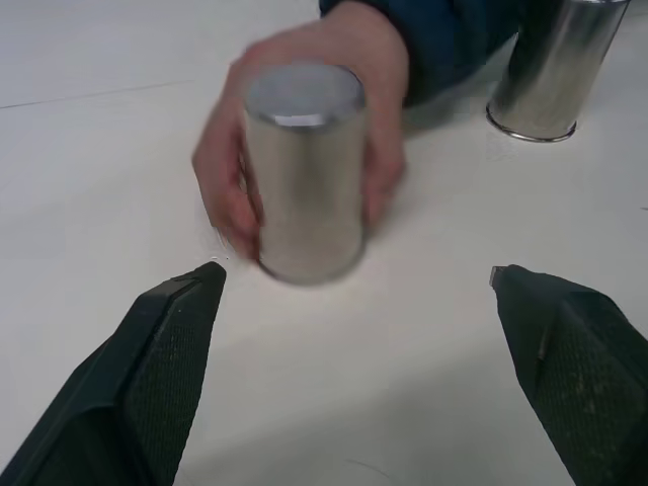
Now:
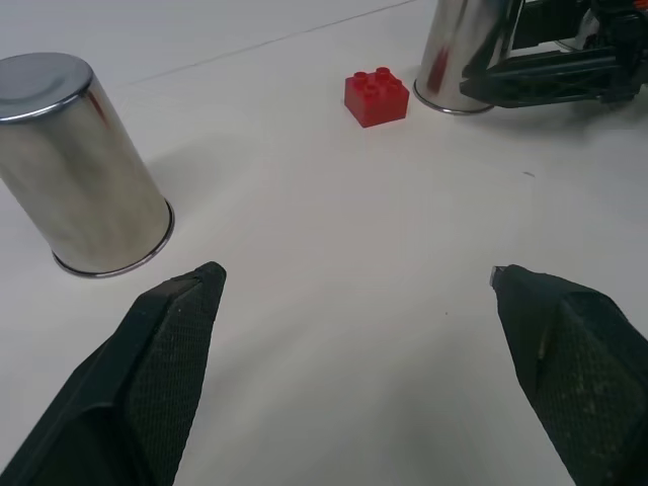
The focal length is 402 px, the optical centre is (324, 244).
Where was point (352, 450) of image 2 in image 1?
[433, 419]
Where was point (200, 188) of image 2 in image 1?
hidden
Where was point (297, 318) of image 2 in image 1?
[397, 293]
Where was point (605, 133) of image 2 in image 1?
out of view
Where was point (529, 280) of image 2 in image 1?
on the gripper
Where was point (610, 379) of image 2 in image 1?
on the gripper
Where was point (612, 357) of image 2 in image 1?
on the gripper
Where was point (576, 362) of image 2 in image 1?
on the gripper
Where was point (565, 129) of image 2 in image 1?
out of view
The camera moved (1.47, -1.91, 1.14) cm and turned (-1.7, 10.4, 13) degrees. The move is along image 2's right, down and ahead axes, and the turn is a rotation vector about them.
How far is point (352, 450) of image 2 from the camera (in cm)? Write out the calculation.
In image 1: (433, 419)
Lens distortion: small
Without the rotation = (433, 419) rotated by (1.7, -10.4, -13) degrees = (390, 379)
Shift in y = 379 - 450 = -71 px
Pixels from centre = 379 - 244 = 135 px
Depth = (focal length * move down - pixels from centre * move ahead) / shift = (402 * (-1.91) - 135 * 1.14) / (-71) = (-767.82 - 153.9) / (-71) = -921.72 / (-71) = 13.0 cm
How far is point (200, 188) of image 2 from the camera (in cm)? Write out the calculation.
In image 1: hidden, so can't triangulate
Estimated depth ~ 22.4 cm
